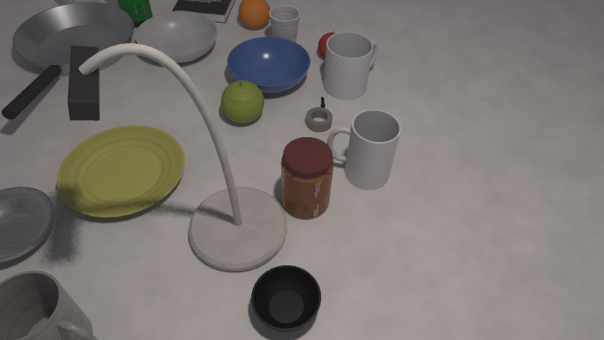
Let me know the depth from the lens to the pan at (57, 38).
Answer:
The estimated depth of the pan at (57, 38) from the camera is 40.5in.
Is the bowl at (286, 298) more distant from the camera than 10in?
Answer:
Yes
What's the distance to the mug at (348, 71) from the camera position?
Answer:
The depth at the mug at (348, 71) is 34.2in.
